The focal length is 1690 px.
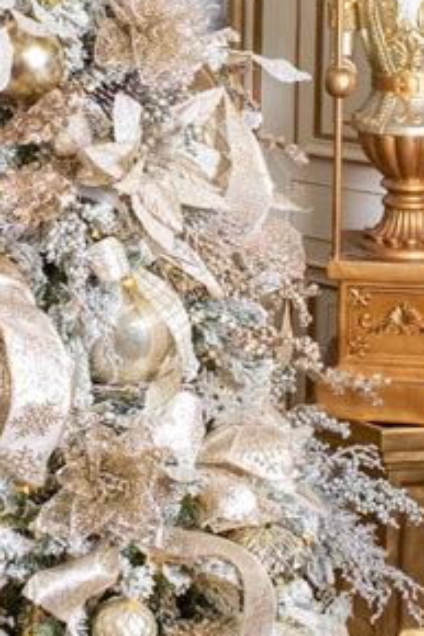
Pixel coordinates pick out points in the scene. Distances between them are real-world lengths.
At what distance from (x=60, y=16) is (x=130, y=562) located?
0.68 metres

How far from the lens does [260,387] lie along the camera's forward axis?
2.32 metres

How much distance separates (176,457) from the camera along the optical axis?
7.01 ft

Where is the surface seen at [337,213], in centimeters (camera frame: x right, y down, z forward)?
(23, -19, 308)

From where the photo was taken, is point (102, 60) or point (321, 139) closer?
point (102, 60)

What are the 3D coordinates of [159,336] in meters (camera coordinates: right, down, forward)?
(-0.07, 0.02, 2.15)

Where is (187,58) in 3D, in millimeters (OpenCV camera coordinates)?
(-30, -330, 2125)

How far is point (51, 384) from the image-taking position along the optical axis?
78.9 inches

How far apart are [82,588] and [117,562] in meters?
0.06

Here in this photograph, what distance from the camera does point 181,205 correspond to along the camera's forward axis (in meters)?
2.19

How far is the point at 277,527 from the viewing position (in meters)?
2.24

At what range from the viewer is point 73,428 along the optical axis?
82.5 inches

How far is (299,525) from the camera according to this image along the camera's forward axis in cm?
225

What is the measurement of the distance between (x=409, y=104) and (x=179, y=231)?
0.99 metres

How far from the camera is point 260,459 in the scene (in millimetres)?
2214

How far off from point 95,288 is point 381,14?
3.67ft

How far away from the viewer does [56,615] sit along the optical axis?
6.61 ft

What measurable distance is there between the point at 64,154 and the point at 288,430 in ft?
1.64

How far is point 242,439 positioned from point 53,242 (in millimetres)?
377

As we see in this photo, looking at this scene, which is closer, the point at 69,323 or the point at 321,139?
the point at 69,323
